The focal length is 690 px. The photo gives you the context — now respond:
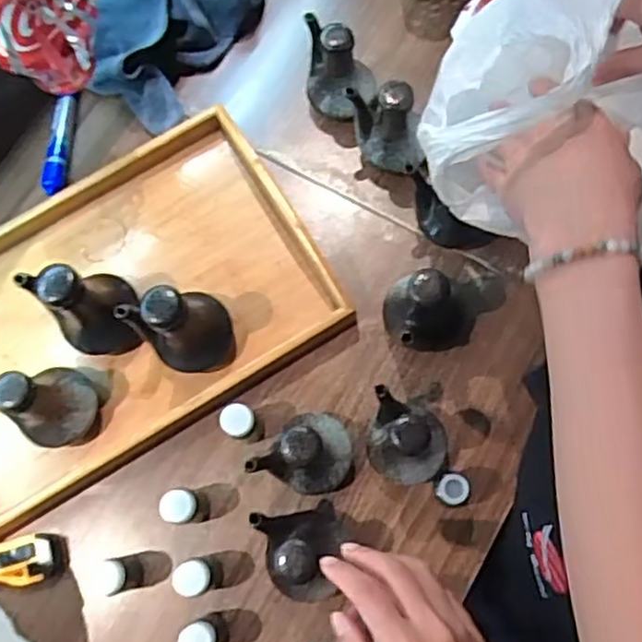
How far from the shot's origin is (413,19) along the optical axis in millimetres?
698

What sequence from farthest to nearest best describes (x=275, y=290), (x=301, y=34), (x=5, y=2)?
(x=301, y=34)
(x=275, y=290)
(x=5, y=2)

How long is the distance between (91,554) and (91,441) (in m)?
0.095

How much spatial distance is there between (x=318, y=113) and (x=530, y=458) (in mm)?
374

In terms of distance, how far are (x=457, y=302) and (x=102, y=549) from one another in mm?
376

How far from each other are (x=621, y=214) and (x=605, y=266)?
0.120 feet

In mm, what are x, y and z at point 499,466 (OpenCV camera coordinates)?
(152, 123, 580)

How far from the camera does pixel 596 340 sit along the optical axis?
0.350m

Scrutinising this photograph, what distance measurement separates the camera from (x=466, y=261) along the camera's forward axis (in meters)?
0.629

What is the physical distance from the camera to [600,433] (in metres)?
0.353

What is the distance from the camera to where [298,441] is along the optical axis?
510mm

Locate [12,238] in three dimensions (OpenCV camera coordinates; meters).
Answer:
(-0.288, -0.077, 0.648)

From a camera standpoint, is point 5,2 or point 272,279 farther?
point 272,279

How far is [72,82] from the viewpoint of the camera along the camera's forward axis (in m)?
0.570

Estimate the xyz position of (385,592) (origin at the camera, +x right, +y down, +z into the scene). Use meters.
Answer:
(0.038, 0.159, 0.402)

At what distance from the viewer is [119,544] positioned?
592 mm

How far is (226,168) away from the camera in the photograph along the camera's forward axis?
665 mm

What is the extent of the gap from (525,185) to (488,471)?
10.81 inches

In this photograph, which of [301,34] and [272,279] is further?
[301,34]

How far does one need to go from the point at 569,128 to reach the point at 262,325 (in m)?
0.320

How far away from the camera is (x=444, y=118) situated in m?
0.478

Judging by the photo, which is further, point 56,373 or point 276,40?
point 276,40

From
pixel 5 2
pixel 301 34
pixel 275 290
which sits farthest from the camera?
pixel 301 34
